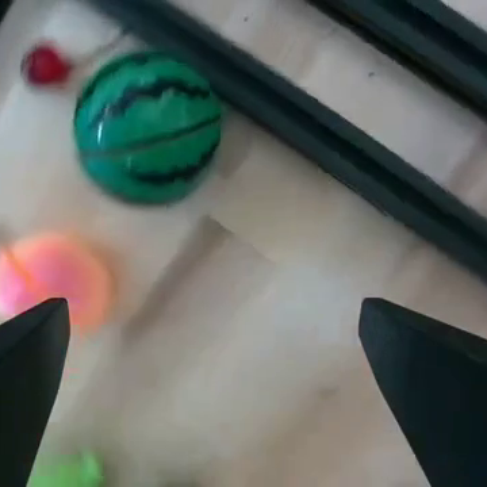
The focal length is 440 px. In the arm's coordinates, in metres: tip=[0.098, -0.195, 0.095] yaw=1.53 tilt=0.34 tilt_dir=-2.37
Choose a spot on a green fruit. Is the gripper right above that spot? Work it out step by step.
Green fruit: at (148, 115)
Spot straight below the gripper: (263, 254)
Error right in the picture ~ -0.036 m
Error up in the picture ~ 0.057 m
Picture right, in the arm's axes = (cos(yaw), sin(yaw)) = (cos(1.53), sin(1.53)) = (0.041, 0.999)
Picture up, in the arm's axes = (-sin(yaw), cos(yaw)) = (-0.999, 0.041)
Move = error right * picture right + error up * picture up = -0.036 * (0.041, 0.999) + 0.057 * (-0.999, 0.041) = (-0.058, -0.034) m
Goal = tip + move = (0.098, -0.195) + (-0.058, -0.034) = (0.040, -0.229) m
Distance to move = sqrt((-0.058)**2 + (-0.034)**2) = 0.067 m
Lined up (within 0.02 m)? 0.067 >= 0.02, so no
